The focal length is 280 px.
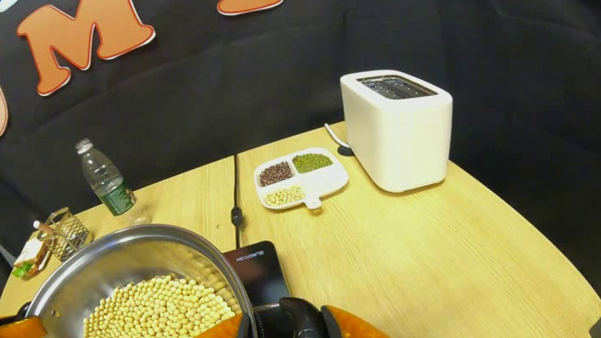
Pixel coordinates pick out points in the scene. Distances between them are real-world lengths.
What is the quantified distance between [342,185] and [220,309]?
302 mm

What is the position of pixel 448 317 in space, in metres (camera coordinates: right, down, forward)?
(0.169, 0.178, 0.224)

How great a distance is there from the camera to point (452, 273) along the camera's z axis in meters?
0.273

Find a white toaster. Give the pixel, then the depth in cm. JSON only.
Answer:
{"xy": [398, 127], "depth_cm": 33.7}

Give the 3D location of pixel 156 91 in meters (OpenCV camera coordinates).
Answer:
(-0.353, -0.230, 0.588)

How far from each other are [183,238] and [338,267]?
0.205 metres

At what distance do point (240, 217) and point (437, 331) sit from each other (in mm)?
341

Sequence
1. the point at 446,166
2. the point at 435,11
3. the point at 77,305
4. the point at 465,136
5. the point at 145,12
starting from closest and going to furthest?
the point at 77,305 → the point at 446,166 → the point at 145,12 → the point at 435,11 → the point at 465,136

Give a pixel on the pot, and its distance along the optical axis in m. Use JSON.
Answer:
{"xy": [109, 263], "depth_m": 0.230}

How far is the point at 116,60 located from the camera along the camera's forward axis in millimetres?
511

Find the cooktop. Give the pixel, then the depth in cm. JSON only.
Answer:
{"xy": [261, 267], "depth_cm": 28.3}

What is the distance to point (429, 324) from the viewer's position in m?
0.224

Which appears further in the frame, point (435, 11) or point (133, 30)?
point (435, 11)

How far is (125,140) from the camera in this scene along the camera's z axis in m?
0.620

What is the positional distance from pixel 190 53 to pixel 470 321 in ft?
2.521

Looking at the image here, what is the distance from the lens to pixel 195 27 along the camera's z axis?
53.8 cm

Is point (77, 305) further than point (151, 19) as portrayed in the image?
No

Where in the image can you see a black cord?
[236,195]

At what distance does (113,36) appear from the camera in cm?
47.4

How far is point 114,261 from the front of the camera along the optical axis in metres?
0.232

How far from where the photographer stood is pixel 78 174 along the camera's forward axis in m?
0.591
